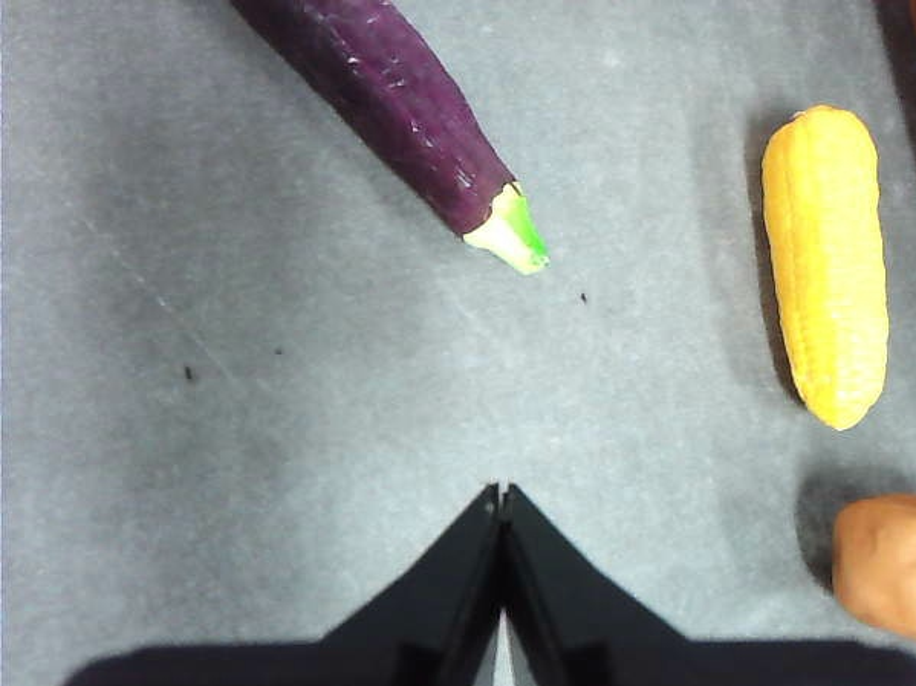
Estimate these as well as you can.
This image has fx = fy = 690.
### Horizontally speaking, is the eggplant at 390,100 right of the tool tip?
No.

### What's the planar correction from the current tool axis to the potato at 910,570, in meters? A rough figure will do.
Shift 0.15 meters to the right and 0.09 meters down.

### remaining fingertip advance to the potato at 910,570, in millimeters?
98 millimeters.

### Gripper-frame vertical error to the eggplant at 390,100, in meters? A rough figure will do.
You'd move 0.07 meters up.

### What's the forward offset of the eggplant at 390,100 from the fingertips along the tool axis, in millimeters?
133 millimeters.

